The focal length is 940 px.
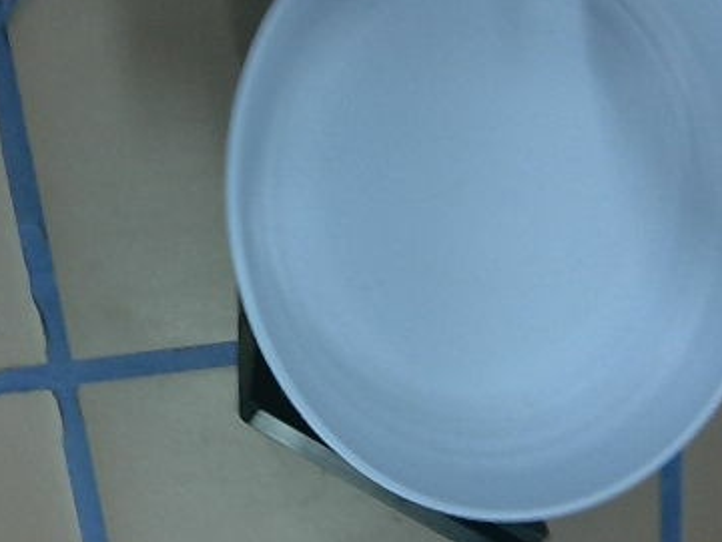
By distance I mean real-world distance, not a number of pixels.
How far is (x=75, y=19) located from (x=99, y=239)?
0.266 ft

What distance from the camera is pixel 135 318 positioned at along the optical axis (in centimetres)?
36.3

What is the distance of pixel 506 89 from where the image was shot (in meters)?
0.317

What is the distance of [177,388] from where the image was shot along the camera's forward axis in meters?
0.374

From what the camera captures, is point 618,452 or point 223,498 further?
point 223,498

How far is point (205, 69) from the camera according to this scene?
0.334 metres

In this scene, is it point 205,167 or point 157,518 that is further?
point 157,518

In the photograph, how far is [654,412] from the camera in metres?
0.331

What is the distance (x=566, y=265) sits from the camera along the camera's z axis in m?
0.340

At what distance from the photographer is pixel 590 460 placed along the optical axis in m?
0.326

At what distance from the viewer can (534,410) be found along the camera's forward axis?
0.339 m

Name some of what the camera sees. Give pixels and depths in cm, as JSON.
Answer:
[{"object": "blue plate", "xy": [504, 179], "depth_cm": 32.6}]

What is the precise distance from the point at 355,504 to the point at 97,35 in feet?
0.719

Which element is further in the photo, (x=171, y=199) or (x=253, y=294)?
(x=171, y=199)

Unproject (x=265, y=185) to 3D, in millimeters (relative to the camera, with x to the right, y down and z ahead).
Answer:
(-31, -28, 305)

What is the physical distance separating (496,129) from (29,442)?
21.8 cm

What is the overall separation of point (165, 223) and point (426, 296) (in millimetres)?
102

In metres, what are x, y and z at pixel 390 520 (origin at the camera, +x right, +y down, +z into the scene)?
(0.013, 0.108, 0.412)
